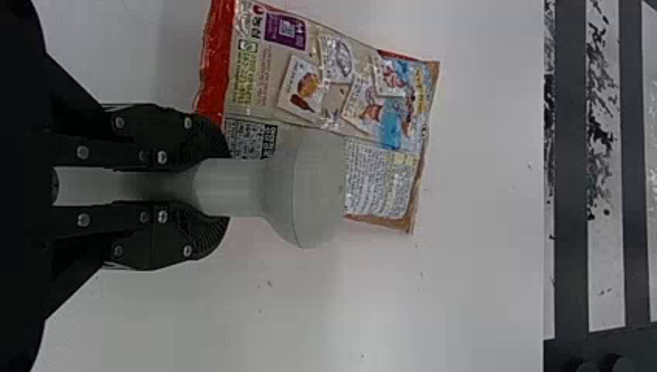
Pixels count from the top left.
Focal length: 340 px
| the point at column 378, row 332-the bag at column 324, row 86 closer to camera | The bag at column 324, row 86. |
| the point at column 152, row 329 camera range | 9.3 inches. |
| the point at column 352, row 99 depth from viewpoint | 10.2 inches. |
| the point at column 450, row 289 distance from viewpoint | 14.4 inches. |
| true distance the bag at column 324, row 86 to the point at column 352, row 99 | 1.0 inches. |
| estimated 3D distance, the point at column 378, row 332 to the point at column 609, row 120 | 98.5 inches. |
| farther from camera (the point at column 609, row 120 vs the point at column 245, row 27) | The point at column 609, row 120. |
